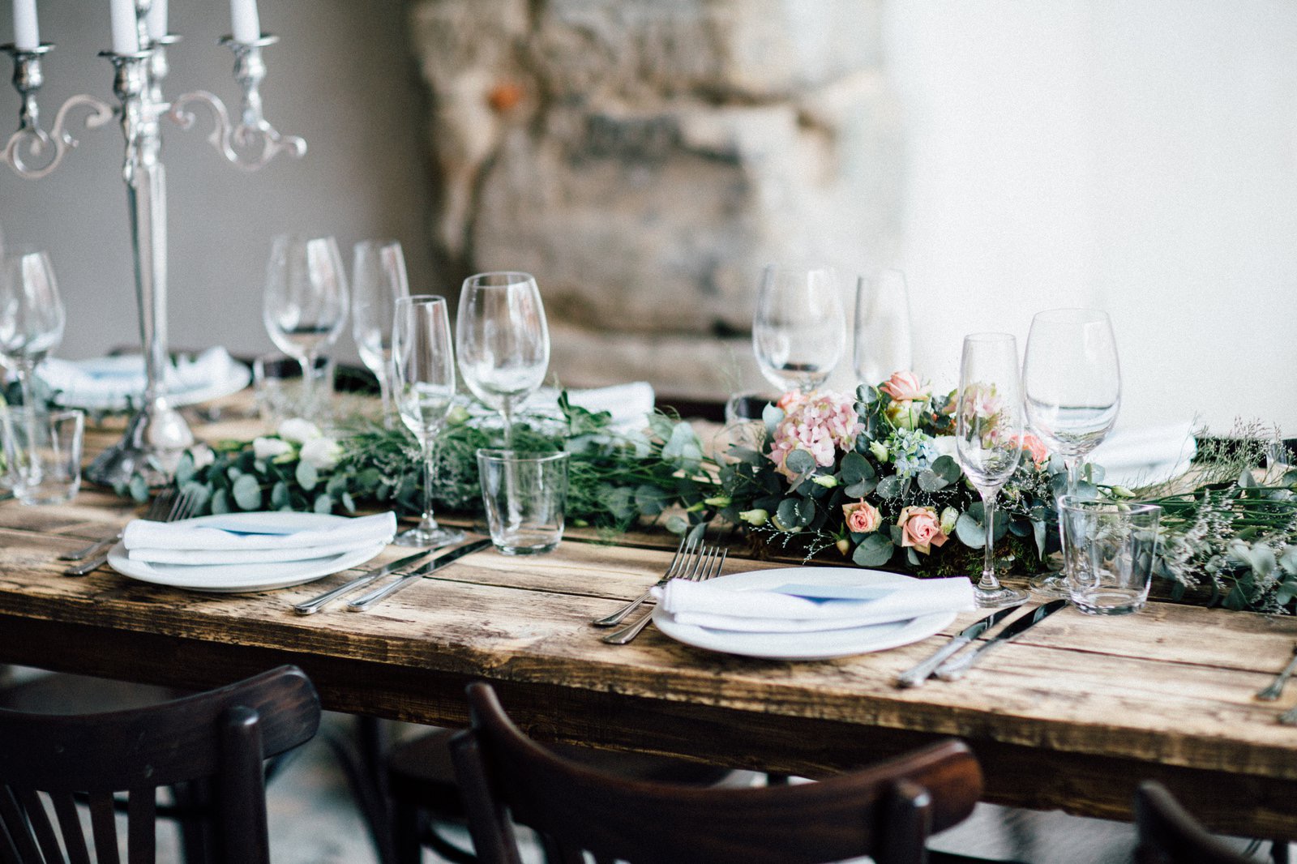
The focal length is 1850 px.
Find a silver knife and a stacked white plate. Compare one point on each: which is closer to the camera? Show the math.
Silver knife: pixel (358, 583), depth ≈ 167.6 cm
Stacked white plate: pixel (806, 637), depth ≈ 147.0 cm
Depths: 147.0 < 167.6
Closer to the camera: stacked white plate
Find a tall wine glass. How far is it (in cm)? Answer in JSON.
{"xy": [1072, 392], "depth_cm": 154.4}
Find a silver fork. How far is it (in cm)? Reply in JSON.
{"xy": [172, 515], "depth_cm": 189.6}
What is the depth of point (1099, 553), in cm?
154.0
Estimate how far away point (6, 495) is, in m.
2.07
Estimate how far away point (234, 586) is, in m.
1.64
